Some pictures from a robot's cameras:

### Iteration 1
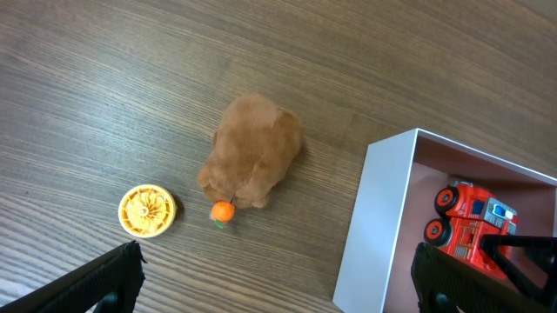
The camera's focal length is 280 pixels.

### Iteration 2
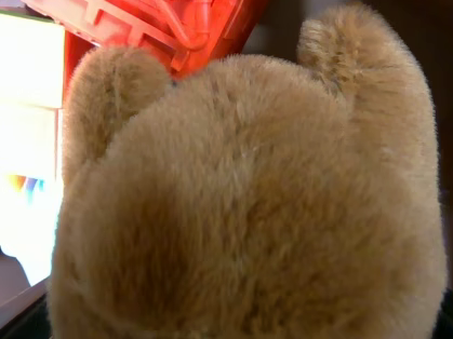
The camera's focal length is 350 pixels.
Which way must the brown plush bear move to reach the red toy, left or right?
Left
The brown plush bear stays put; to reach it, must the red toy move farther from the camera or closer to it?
Closer
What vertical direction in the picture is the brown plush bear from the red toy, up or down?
Down
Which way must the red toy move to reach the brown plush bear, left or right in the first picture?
Left
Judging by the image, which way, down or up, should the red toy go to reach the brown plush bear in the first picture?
Up
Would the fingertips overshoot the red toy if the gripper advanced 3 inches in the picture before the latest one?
No
